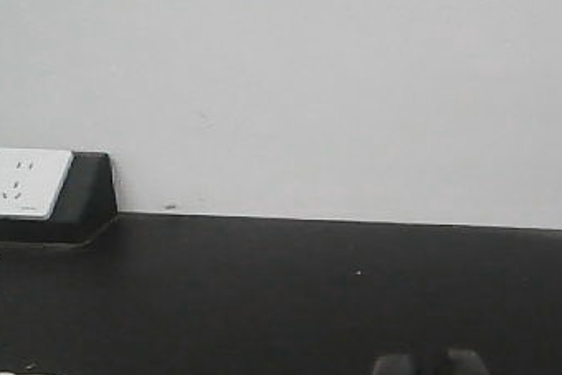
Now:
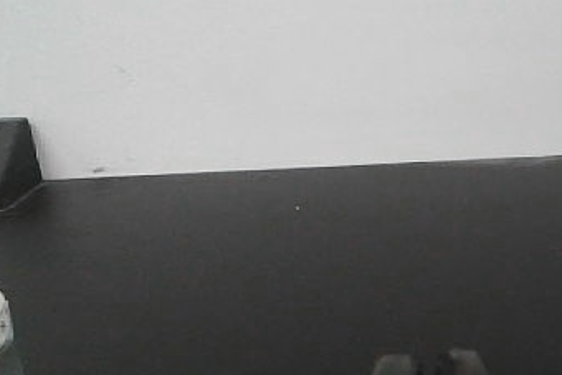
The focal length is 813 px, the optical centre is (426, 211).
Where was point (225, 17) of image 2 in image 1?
[305, 73]
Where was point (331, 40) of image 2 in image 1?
[406, 102]
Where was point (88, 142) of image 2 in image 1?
[163, 180]
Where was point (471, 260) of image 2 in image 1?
[528, 355]
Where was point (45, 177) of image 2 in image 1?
[120, 209]
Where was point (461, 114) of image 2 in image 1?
[528, 183]
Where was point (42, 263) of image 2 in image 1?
[114, 313]
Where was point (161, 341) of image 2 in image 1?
out of view
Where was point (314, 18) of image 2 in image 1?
[391, 81]
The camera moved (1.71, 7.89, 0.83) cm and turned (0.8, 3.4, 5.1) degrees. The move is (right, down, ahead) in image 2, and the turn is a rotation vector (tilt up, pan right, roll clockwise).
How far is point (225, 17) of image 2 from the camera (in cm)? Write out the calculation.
Same point in image 1: (305, 73)
Lens distortion: small
Corrected for the turn = (305, 73) rotated by (-0.8, -3.4, -5.1) degrees = (244, 97)
Shift in y = 97 − 17 = 80 px
Pixels from centre = 97 − 211 = -114 px
Depth = (focal length × move down − pixels from centre × move ahead) ÷ shift = (813 × 7.89 − (-114) × 0.83) ÷ 80 = (6414.57 − (-94.62)) ÷ 80 = 6509.19 ÷ 80 = 81.4 cm
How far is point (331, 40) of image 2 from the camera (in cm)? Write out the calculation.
Same point in image 1: (406, 102)
Lens distortion: small
Corrected for the turn = (406, 102) rotated by (-0.8, -3.4, -5.1) degrees = (349, 118)
Shift in y = 118 − 40 = 78 px
Pixels from centre = 118 − 211 = -93 px
Depth = (focal length × move down − pixels from centre × move ahead) ÷ shift = (813 × 7.89 − (-93) × 0.83) ÷ 78 = (6414.57 − (-77.19)) ÷ 78 = 6491.76 ÷ 78 = 83.2 cm
